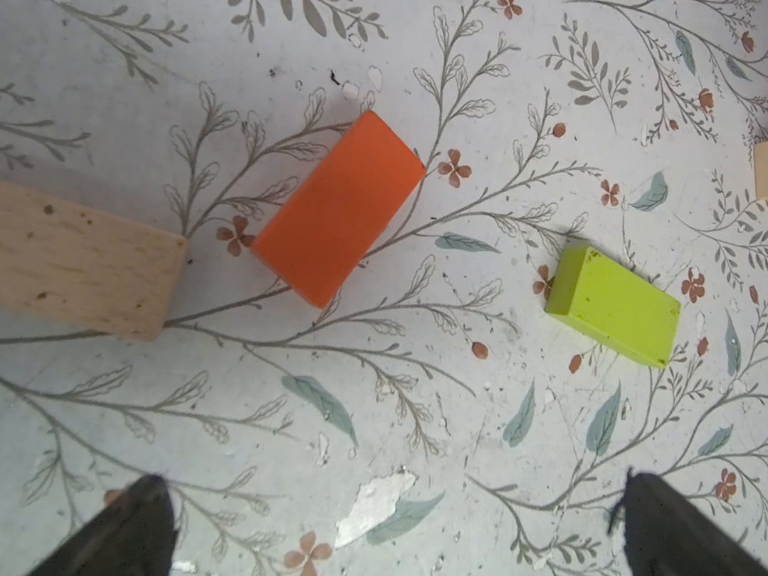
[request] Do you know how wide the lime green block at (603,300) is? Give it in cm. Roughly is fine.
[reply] Roughly 3 centimetres.
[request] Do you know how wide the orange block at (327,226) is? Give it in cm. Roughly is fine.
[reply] Roughly 3 centimetres.
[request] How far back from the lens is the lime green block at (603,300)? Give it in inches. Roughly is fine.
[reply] Estimated at 8 inches.
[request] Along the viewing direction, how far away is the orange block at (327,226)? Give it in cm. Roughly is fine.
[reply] Close to 16 centimetres.
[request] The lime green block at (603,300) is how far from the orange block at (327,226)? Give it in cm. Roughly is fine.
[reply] 12 centimetres
